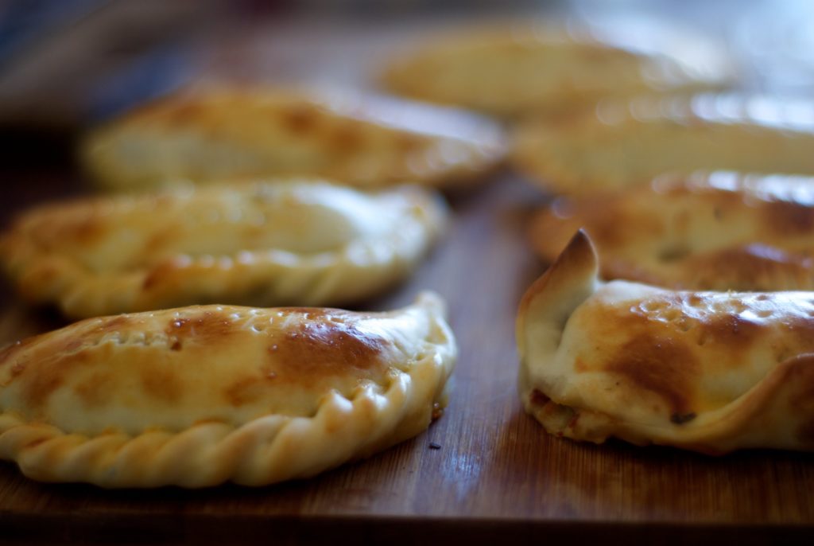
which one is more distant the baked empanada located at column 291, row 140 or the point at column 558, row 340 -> The baked empanada located at column 291, row 140.
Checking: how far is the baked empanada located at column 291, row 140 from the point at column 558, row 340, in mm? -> Approx. 142mm.
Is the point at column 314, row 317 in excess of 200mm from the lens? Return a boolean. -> True
